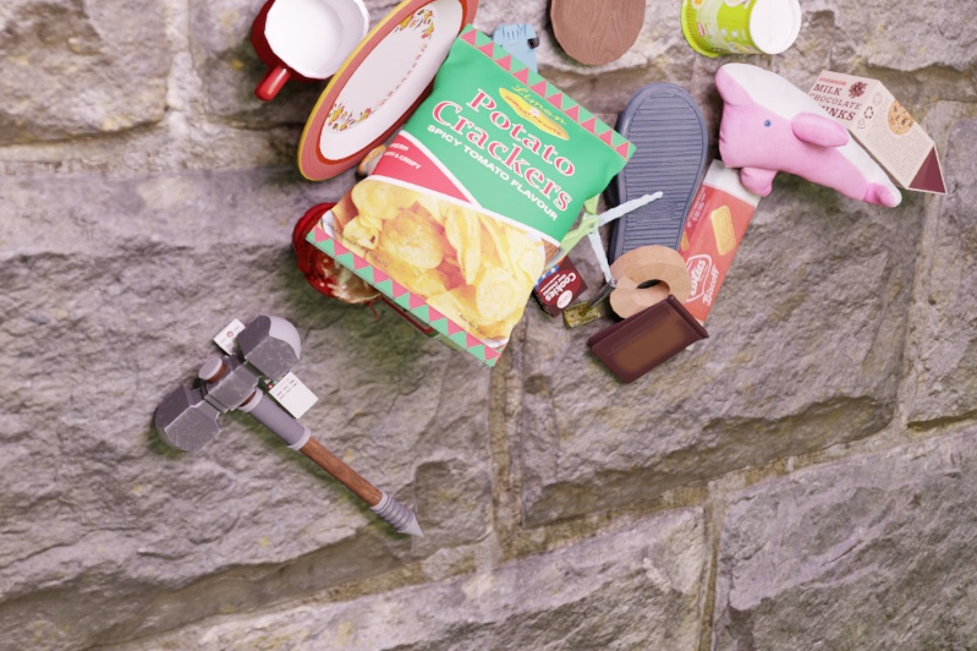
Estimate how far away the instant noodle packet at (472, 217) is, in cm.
101.0
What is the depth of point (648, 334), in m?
1.280
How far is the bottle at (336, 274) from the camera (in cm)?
104.8
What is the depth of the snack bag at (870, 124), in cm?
140.7
